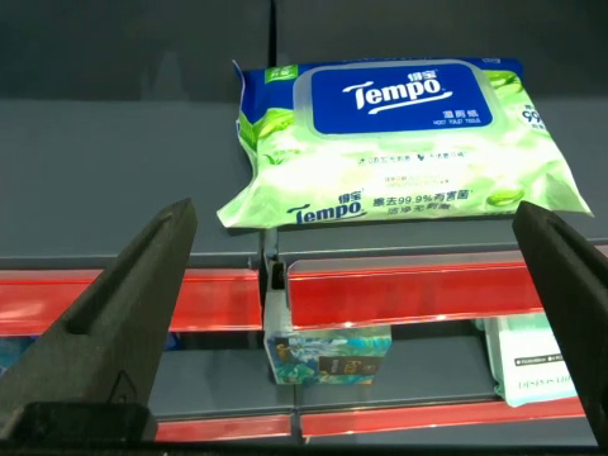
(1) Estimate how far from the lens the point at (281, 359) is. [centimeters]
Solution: Somewhere near 48.4 centimeters.
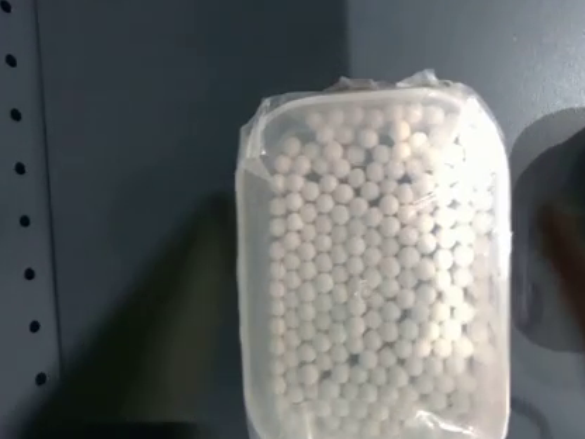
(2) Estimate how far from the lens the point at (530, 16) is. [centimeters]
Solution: Somewhere near 16.5 centimeters.
